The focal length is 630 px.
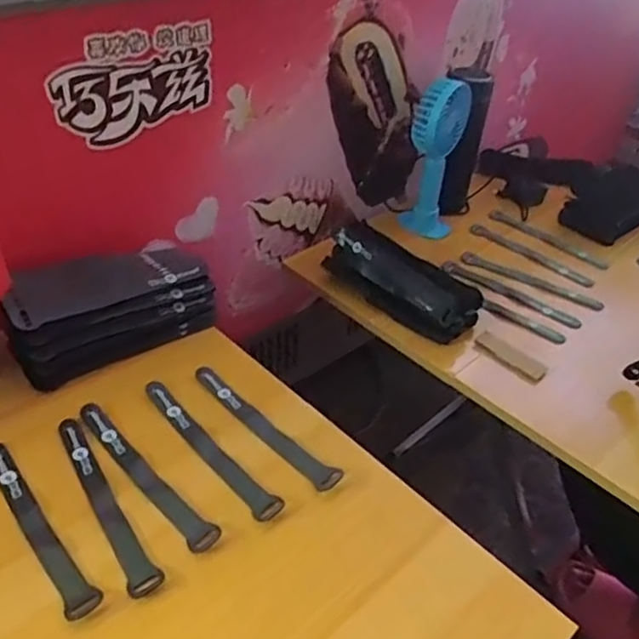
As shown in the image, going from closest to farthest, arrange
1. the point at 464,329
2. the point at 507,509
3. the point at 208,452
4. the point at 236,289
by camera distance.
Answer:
1. the point at 208,452
2. the point at 464,329
3. the point at 236,289
4. the point at 507,509

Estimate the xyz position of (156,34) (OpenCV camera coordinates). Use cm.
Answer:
(-16.3, -28.6, 63.3)

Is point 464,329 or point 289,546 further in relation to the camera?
point 464,329

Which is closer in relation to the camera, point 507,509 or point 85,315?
point 85,315

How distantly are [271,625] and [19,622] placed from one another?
180mm

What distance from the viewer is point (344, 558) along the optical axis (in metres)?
0.492

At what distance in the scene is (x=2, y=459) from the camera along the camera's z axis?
1.808ft

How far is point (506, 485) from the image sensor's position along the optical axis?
1.020 meters

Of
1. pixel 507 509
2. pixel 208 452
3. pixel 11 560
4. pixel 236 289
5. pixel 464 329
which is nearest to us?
pixel 11 560

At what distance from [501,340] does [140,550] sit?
1.575 feet

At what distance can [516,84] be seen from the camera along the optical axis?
3.504 ft

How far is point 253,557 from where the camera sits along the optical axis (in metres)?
0.487

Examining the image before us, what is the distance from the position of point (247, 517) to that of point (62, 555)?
144 millimetres

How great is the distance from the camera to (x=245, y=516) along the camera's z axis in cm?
51.8

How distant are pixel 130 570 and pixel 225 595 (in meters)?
0.078

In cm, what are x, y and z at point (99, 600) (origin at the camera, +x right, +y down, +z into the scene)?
(-16.0, 20.5, 46.0)

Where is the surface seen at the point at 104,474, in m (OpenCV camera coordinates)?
(-0.187, 0.135, 0.547)

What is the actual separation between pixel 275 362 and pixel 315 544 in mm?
750

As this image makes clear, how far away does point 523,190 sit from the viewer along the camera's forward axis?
1.038 meters

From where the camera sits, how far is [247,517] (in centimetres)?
51.7

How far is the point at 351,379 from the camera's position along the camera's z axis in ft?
4.615

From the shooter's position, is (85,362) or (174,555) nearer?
(174,555)

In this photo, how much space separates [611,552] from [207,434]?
0.608 m
